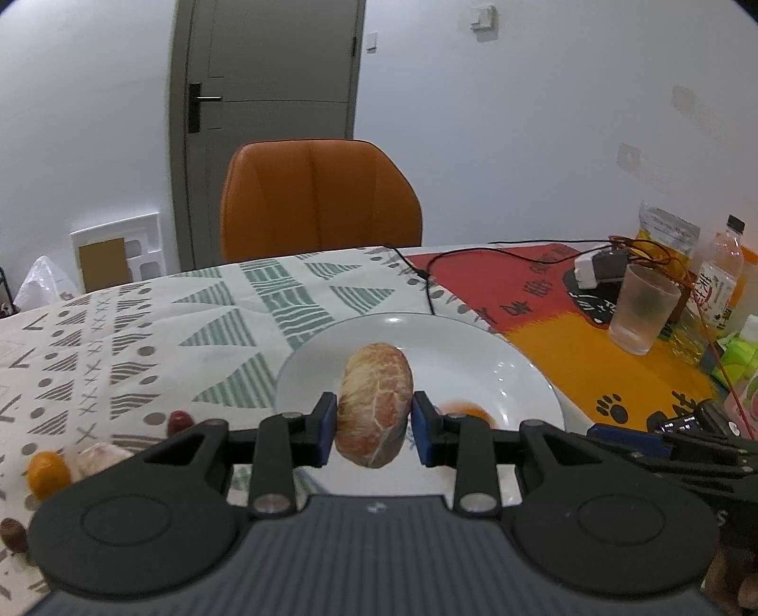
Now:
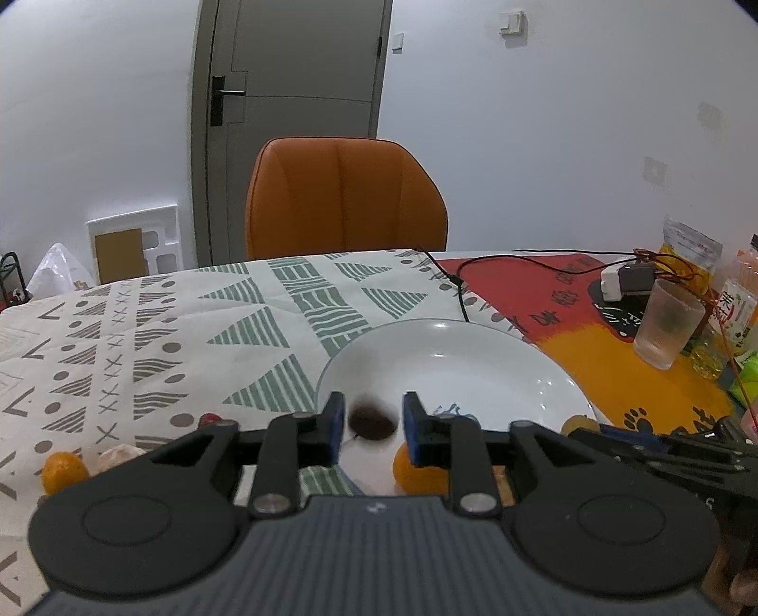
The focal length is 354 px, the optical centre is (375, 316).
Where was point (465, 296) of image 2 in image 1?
[432, 290]
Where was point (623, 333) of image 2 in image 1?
[598, 320]
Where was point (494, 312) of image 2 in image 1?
[460, 303]
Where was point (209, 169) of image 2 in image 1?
[189, 176]
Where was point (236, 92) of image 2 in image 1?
[212, 98]
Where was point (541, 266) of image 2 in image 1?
[514, 257]
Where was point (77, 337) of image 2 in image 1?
[60, 345]
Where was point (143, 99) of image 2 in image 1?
[121, 109]
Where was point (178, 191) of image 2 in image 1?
[159, 199]
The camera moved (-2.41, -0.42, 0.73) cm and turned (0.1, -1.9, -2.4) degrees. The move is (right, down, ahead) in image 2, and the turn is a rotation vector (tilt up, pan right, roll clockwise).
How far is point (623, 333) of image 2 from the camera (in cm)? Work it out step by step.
Same point in image 1: (598, 320)
Lens distortion: too large to triangulate
Depth ≈ 43.4 cm
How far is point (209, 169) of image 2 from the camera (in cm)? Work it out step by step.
Same point in image 1: (189, 176)
Lens distortion: too large to triangulate
Depth ≈ 136.7 cm
